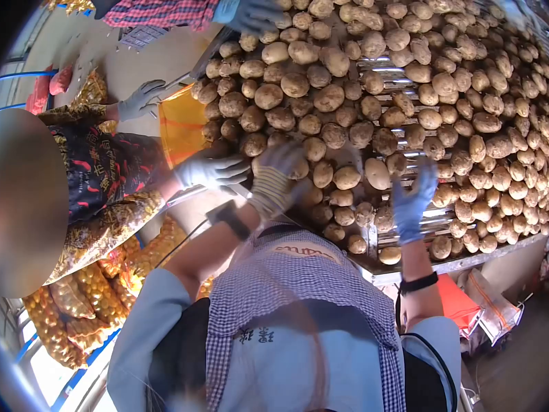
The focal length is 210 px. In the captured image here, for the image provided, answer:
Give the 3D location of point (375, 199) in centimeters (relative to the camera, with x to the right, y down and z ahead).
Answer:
(25.1, -1.5, 48.4)

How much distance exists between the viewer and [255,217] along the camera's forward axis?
0.395 metres

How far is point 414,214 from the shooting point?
0.338m

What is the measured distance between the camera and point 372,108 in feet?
1.264

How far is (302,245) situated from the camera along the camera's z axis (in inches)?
13.02

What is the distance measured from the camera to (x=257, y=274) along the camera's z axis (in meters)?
0.221

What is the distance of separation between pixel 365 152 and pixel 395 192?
0.138 m

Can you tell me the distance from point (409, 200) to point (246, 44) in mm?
513

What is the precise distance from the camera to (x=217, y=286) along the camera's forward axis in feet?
0.737

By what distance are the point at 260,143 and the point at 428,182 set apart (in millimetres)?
370

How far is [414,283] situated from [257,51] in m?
0.682

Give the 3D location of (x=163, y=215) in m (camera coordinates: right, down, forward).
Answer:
(-0.885, 0.079, 1.517)

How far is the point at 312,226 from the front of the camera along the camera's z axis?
20.09 inches

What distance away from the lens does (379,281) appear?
488 millimetres

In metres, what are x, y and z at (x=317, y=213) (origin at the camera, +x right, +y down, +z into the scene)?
(0.102, 0.017, 0.495)

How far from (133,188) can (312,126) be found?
1.874 feet

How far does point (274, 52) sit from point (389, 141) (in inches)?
13.11

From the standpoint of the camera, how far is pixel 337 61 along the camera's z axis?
35.8 cm
